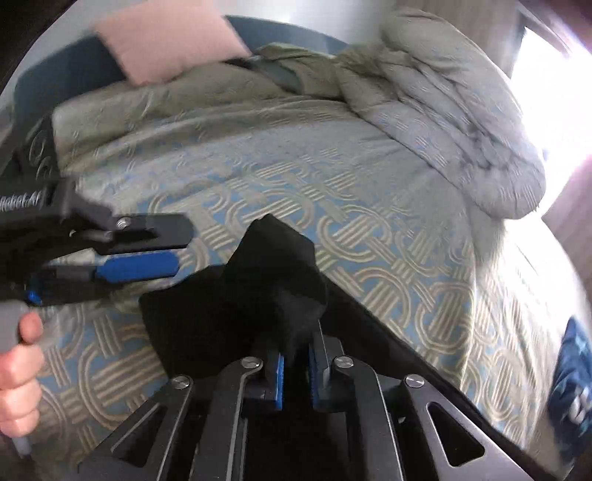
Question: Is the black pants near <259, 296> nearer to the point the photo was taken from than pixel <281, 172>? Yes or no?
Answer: yes

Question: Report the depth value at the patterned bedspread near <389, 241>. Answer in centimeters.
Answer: 22.3

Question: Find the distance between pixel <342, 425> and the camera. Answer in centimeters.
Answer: 10.4

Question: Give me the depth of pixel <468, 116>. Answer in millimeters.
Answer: 325

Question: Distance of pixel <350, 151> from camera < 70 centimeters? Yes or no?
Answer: yes

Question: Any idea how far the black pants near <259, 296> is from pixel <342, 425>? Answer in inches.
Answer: 3.5

